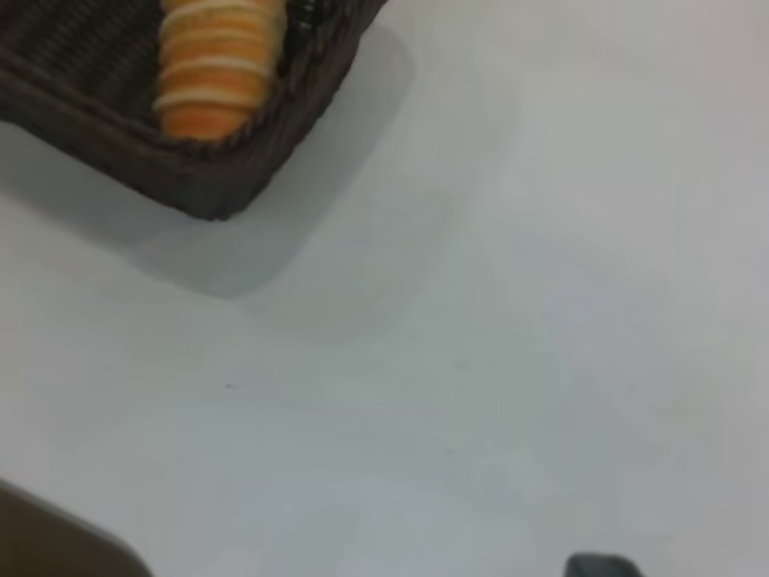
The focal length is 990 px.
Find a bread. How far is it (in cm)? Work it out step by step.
Location: (220, 51)
Edge pixels: (159, 54), (275, 62)
Span in pixels = √((275 − 159)² + (62 − 54)²) = 116 px
Physical span ≈ 5.5 cm
Depth = focal length × physical span ÷ span in pixels = 990 × 5.5 ÷ 116 = 46.9 cm
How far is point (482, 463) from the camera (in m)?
0.447
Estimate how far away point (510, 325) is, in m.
0.479
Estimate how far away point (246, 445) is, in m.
0.447
